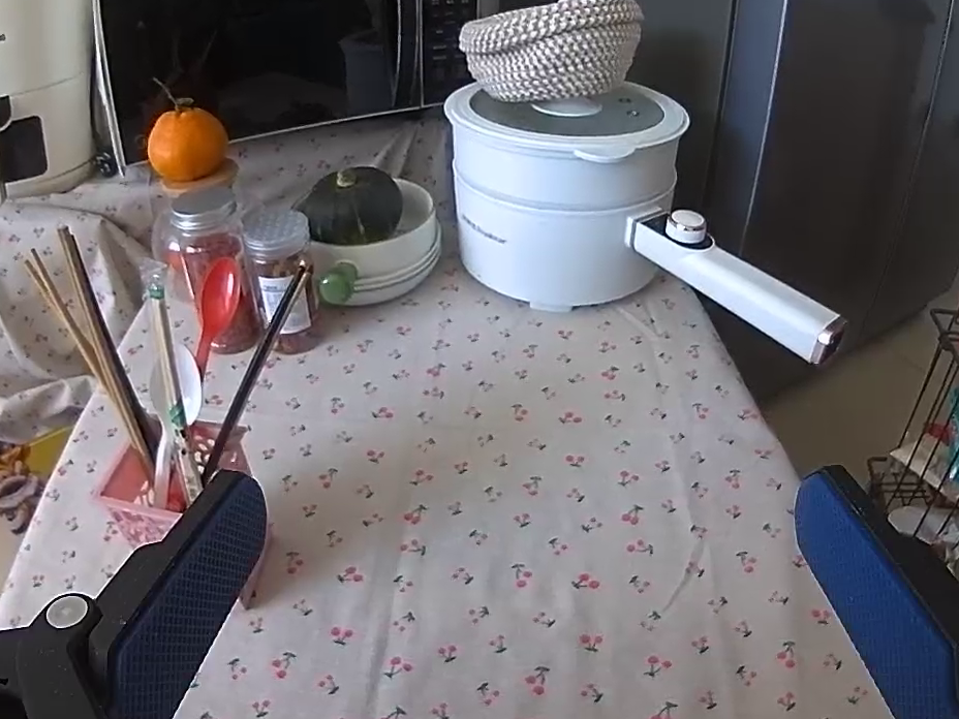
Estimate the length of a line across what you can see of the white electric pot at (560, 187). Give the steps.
True span: about 20.5 cm
Edges: (629, 295), (667, 97)
Span in the image = sqrt((667 - 629)^2 + (295 - 97)^2) = 202 px
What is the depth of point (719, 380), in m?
0.550
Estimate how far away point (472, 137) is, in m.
0.553
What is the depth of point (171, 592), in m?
0.073
